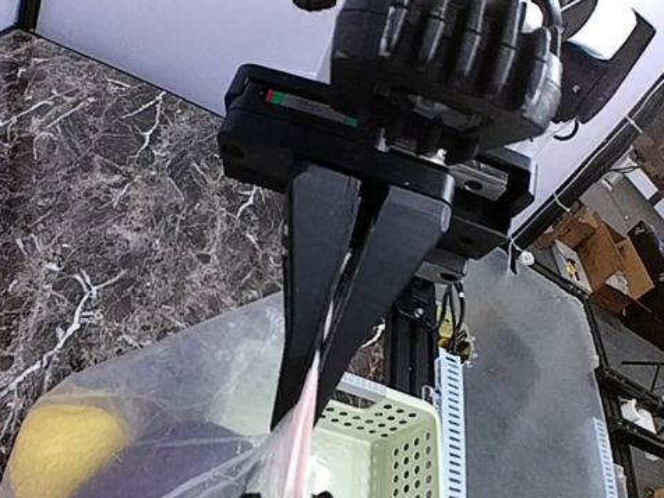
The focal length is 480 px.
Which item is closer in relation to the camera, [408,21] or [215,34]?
[408,21]

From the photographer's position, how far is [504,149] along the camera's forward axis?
14.7 centimetres

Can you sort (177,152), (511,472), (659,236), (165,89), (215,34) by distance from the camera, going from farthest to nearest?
(659,236)
(165,89)
(215,34)
(177,152)
(511,472)

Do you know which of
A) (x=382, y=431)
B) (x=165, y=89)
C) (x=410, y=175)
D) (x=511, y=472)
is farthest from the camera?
(x=165, y=89)

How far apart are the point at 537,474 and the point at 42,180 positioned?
732mm

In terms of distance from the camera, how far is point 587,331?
35.92 inches

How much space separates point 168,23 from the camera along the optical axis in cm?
68.3

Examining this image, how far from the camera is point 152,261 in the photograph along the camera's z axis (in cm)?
48.2

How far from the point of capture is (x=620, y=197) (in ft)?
12.390

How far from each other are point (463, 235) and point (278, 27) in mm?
629

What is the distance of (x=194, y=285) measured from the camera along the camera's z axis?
0.490m

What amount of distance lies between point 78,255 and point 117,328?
0.299 feet

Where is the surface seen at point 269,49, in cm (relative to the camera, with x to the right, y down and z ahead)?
(-9.2, -31.5, 70.6)

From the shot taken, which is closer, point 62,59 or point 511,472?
point 511,472

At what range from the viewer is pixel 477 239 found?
16.6 cm

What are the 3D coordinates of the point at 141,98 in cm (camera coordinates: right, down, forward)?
(-28.1, -22.9, 65.3)

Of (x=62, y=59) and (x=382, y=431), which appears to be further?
(x=62, y=59)

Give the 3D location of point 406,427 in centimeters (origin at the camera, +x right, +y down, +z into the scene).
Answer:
(7.7, 17.5, 44.9)

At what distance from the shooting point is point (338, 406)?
0.428m

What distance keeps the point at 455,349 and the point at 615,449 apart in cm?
40.8

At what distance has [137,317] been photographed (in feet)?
1.406

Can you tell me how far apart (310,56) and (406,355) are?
467 millimetres

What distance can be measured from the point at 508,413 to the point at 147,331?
1.605 ft
